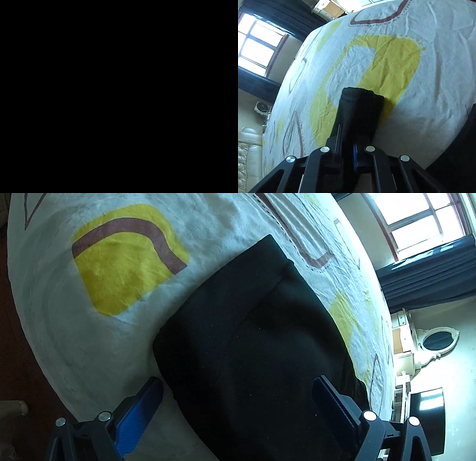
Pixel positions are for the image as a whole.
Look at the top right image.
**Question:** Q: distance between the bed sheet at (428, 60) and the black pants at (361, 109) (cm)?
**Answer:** 11.1

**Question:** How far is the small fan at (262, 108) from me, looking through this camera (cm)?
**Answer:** 203.0

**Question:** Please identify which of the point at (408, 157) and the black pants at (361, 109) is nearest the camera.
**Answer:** point at (408, 157)

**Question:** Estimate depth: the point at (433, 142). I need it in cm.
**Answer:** 8.8

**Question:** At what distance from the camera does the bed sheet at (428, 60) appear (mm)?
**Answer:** 122

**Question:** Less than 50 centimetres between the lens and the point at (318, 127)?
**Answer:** yes

